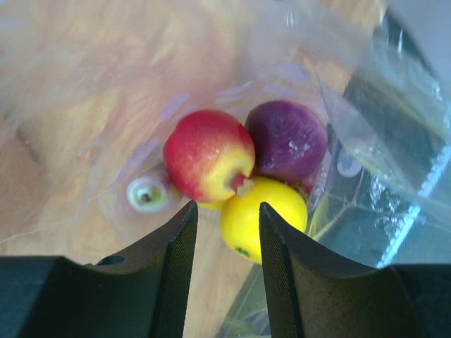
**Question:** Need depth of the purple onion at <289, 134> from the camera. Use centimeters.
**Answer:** about 22.6cm

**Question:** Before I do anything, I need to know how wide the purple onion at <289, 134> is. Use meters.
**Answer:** about 0.064m

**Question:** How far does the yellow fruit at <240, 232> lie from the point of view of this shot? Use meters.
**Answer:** about 0.231m

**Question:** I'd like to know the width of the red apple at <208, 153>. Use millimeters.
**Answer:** about 73mm

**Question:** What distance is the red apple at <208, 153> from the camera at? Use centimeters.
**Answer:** about 20.9cm

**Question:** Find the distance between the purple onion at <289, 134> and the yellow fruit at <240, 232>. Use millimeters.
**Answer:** about 91mm

